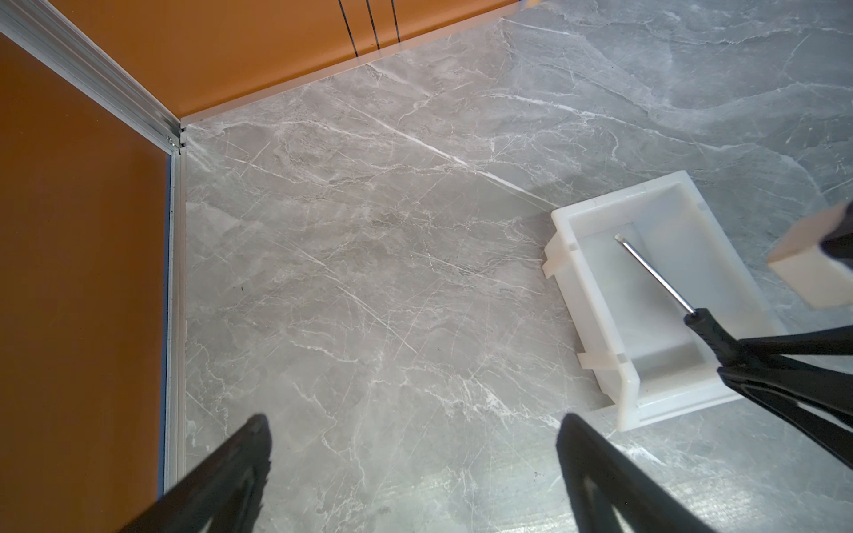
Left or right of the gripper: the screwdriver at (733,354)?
right

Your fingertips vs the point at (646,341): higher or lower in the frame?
lower

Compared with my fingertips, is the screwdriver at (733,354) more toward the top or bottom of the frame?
top

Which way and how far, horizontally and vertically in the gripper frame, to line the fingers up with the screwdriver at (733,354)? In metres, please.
0.204 metres to the right, 0.050 metres down

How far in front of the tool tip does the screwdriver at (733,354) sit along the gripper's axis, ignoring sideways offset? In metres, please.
roughly 0.085 metres

